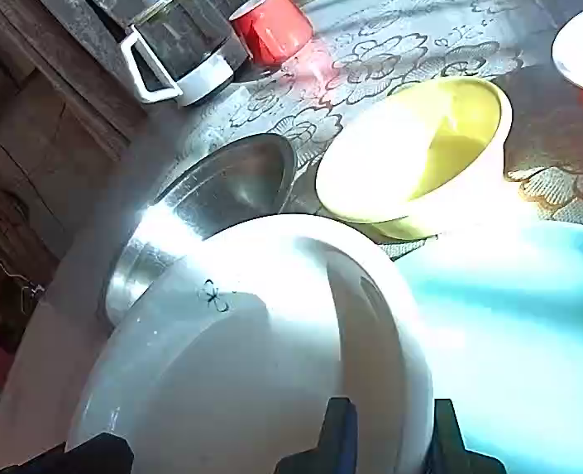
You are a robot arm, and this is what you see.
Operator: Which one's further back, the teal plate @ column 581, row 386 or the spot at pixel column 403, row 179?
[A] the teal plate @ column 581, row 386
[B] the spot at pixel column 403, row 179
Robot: B
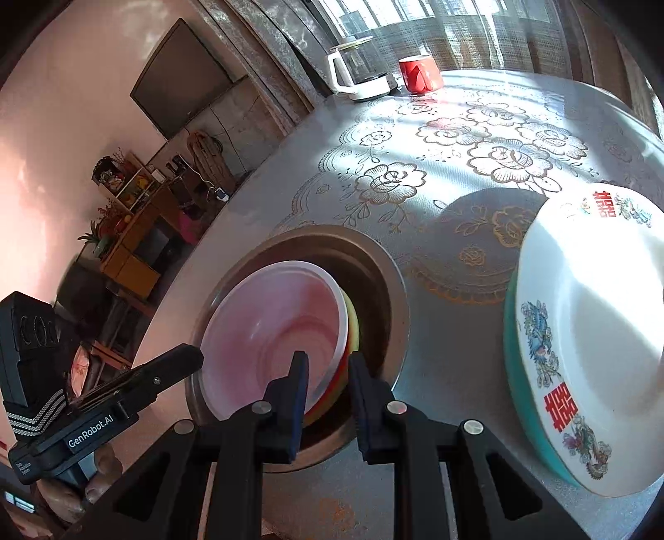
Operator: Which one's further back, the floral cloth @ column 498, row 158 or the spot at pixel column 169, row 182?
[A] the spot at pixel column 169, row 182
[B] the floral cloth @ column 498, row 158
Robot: A
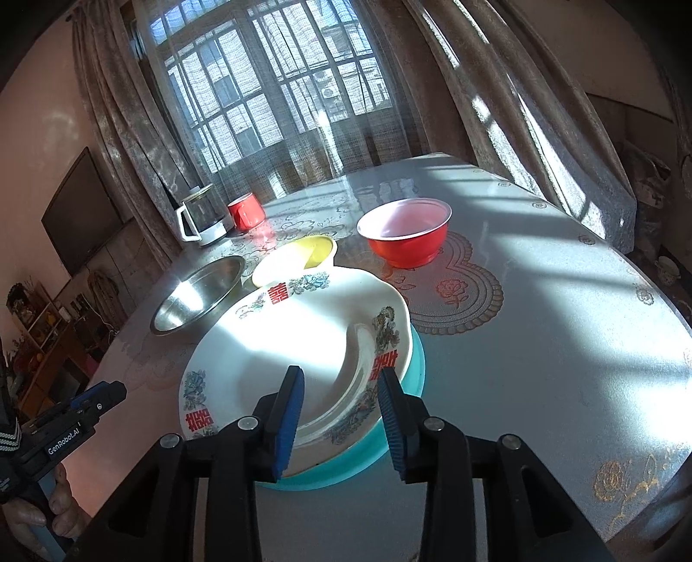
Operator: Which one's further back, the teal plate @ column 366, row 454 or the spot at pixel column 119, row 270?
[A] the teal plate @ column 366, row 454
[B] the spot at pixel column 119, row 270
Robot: B
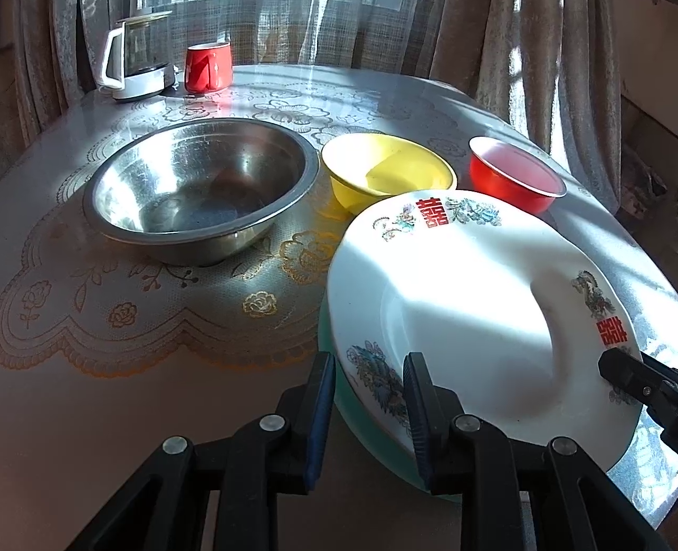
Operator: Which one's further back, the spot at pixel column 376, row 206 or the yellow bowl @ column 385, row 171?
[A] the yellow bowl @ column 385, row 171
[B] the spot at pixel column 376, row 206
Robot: A
